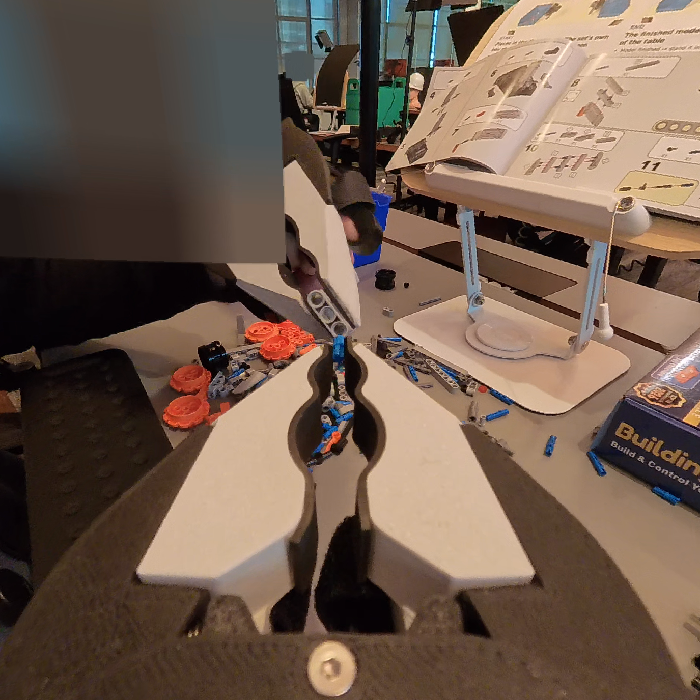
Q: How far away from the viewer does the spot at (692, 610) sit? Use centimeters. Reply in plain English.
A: The depth of the spot at (692, 610) is 22.9 cm.
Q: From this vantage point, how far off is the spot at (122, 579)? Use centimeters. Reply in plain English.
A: From the lens, the spot at (122, 579) is about 5.8 cm away.
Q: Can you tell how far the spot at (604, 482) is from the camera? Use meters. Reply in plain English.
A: The z-distance from the camera to the spot at (604, 482) is 0.311 m.
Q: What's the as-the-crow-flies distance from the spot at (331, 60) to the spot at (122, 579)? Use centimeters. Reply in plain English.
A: Going straight from the spot at (331, 60) to the spot at (122, 579) covers 366.0 cm.
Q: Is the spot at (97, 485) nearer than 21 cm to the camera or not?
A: Nope.
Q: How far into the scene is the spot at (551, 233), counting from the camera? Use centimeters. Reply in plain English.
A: The spot at (551, 233) appears at a camera distance of 262.9 cm.
